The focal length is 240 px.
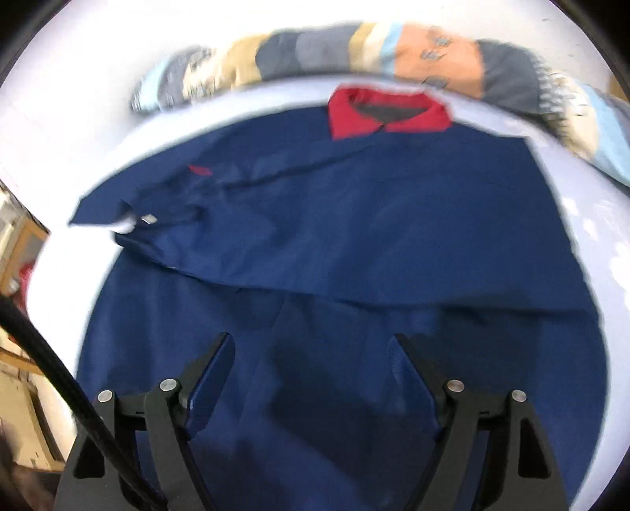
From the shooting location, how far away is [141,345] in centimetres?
16.1

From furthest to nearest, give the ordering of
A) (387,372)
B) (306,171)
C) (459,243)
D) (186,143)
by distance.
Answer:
(186,143)
(306,171)
(459,243)
(387,372)

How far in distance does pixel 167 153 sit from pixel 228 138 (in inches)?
5.74

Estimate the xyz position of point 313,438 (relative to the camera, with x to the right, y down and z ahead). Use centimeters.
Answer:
(0.1, 9.2, 11.0)

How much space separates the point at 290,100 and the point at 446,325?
422 mm

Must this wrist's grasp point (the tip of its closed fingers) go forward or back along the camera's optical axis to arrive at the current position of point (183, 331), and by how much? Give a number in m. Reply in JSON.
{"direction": "forward", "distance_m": 0.029}

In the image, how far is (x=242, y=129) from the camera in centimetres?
31.0

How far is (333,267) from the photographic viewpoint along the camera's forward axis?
15.6 centimetres

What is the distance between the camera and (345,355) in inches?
5.17

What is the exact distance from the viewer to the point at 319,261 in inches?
6.28

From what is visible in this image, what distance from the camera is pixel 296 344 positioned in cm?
13.9

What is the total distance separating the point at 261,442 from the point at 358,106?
0.38 m

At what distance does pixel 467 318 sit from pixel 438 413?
0.302 ft

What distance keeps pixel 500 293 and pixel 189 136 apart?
50.5 centimetres

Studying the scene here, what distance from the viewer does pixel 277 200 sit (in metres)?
0.20

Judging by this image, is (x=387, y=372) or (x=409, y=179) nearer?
(x=387, y=372)

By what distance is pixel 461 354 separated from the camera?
11.5 centimetres

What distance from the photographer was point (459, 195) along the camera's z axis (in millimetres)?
165

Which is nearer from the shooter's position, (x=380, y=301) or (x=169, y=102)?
(x=380, y=301)

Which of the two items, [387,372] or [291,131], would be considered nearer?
[387,372]

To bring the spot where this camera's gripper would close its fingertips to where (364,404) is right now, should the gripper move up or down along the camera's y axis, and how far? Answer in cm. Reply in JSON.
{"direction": "down", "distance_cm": 3.7}

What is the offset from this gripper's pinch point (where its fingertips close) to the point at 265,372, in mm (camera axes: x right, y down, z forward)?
(-28, 24, 5)

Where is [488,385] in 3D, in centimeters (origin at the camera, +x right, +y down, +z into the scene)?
(10.3, 6.7, 10.0)

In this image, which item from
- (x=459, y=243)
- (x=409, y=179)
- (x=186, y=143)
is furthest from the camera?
(x=186, y=143)

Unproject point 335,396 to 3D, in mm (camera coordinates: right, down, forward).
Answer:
(13, 69, 120)

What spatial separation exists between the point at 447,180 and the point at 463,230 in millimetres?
57

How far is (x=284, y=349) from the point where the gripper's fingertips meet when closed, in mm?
22
